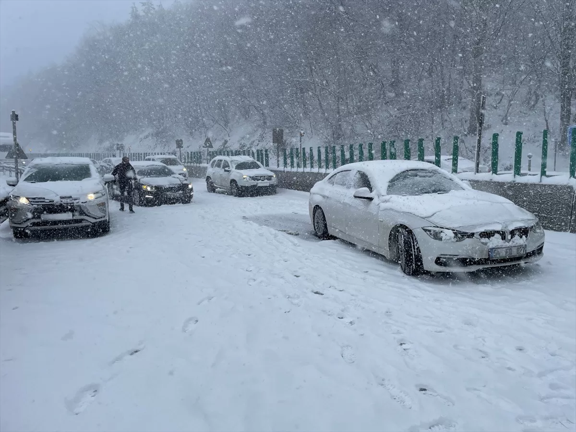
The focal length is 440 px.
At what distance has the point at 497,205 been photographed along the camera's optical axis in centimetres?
620

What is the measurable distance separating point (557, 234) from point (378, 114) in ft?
82.7

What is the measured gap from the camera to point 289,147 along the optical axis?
3750 centimetres

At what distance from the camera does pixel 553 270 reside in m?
6.35

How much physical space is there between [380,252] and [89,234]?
22.5 ft

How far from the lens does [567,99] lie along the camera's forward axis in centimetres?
2400

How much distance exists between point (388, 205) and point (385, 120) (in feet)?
86.5

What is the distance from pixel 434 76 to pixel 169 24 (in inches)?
2190

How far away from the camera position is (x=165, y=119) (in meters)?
67.9

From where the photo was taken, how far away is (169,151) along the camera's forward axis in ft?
197

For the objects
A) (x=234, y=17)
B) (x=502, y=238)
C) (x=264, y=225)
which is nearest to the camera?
(x=502, y=238)

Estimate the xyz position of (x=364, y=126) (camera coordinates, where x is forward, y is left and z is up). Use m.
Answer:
(32.94, -5.67, 6.67)

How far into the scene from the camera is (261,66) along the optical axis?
1561 inches

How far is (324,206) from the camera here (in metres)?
8.81

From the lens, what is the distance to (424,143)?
29.5 meters

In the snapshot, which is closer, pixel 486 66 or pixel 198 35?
pixel 486 66

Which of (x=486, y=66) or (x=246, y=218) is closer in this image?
(x=246, y=218)

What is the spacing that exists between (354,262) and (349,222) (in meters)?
0.93

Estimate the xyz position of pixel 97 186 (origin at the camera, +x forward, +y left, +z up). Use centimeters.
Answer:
(990, 425, 65)

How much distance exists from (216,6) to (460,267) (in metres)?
54.8

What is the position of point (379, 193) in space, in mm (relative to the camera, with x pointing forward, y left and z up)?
(7090, -1466, 364)

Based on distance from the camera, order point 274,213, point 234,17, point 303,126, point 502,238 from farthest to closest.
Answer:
point 234,17, point 303,126, point 274,213, point 502,238

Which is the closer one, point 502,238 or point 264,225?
point 502,238
